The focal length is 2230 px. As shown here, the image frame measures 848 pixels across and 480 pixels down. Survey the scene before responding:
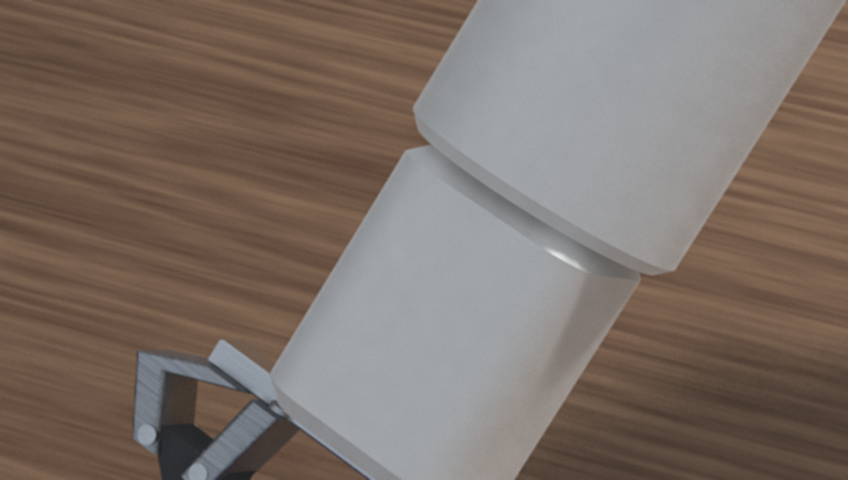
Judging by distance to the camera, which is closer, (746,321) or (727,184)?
(727,184)

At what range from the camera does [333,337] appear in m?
0.455

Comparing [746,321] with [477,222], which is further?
[746,321]

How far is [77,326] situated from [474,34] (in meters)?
0.271

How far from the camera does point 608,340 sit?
0.681 meters

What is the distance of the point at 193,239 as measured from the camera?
71.3cm

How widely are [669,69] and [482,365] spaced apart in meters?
0.069

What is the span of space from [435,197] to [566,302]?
0.034 m

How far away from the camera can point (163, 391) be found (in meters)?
0.490

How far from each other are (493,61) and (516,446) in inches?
3.34

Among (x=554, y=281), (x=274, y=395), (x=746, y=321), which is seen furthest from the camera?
(x=746, y=321)

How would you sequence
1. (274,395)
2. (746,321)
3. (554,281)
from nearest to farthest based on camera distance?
(554,281)
(274,395)
(746,321)

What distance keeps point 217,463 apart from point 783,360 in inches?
9.69

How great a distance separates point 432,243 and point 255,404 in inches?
2.38

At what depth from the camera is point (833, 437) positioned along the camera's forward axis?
2.145ft

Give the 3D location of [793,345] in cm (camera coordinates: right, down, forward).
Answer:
(11.3, 3.2, 67.9)

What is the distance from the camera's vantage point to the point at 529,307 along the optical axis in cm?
44.3

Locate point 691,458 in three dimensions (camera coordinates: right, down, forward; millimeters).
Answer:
(78, 64, 649)

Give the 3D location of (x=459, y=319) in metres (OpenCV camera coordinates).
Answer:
(0.007, 0.016, 0.446)

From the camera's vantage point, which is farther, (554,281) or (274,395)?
(274,395)

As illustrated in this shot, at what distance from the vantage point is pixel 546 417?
48.1cm

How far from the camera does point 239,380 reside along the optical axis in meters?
0.487

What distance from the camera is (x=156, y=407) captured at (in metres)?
0.490
